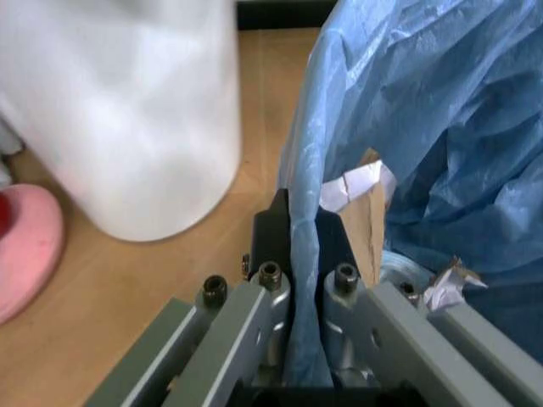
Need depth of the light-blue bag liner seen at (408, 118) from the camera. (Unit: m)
Its depth is about 0.185m.
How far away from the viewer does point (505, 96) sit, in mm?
Approximately 172mm.
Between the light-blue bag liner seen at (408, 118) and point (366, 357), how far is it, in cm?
Close to 14.5cm.
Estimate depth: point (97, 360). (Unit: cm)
Estimated at 40.5cm.
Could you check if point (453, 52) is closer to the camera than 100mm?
nope
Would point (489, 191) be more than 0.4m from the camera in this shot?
nope
